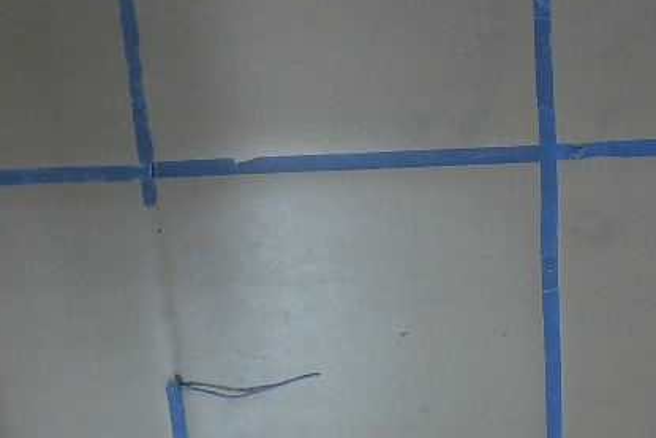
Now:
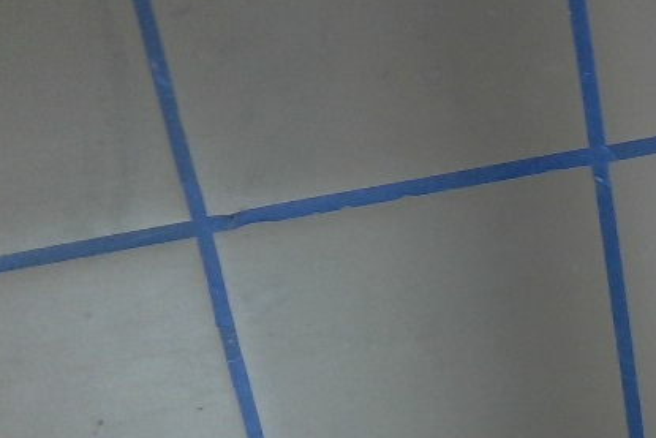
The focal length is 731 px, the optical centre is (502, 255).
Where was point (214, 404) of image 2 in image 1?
[519, 331]
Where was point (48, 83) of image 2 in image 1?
out of view
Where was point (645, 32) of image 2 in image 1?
out of view
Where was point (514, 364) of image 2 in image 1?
out of view
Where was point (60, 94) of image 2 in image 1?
[440, 3]
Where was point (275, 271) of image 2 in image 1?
[610, 207]
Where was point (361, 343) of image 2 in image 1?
out of view
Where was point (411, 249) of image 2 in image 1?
out of view
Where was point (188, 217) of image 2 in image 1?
[537, 142]
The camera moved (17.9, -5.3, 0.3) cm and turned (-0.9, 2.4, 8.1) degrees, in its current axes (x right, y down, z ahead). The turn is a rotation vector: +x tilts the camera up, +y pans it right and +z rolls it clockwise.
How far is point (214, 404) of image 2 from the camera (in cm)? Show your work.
Same point in image 1: (519, 331)
Lens distortion: small
Without the rotation = (519, 331) rotated by (0.9, -2.4, -8.1) degrees = (498, 318)
Parallax in x = 498 - 214 = 284 px
Pixels from centre = 498 - 502 = -4 px
Depth = (focal length × move right - pixels from centre × move ahead) / parallax = (731 × 17.9 - (-4) × 0.3) / 284 = (13084.9 - (-1.2)) / 284 = 13086.1 / 284 = 46.1 cm
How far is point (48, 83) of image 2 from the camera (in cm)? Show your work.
Same point in image 1: out of view, so can't triangulate
Estimated depth ≈ 41.7 cm
